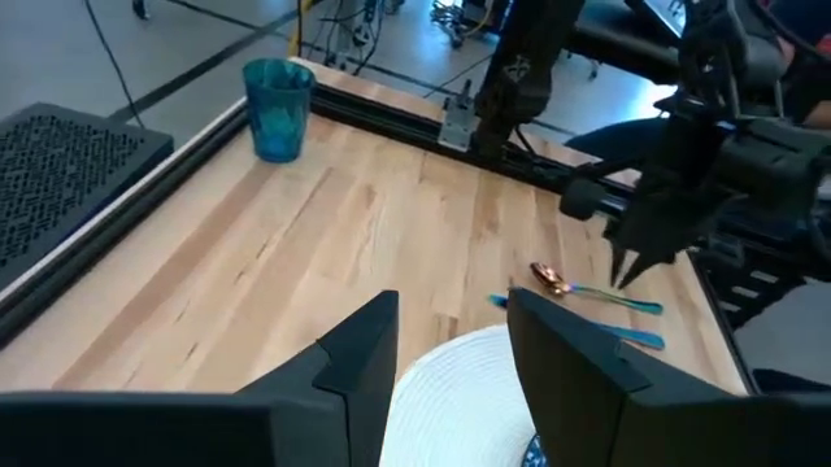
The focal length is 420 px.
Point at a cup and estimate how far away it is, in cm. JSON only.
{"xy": [281, 82], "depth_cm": 56.0}
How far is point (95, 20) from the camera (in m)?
2.121
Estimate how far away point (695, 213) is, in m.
0.379
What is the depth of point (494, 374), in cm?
42.6
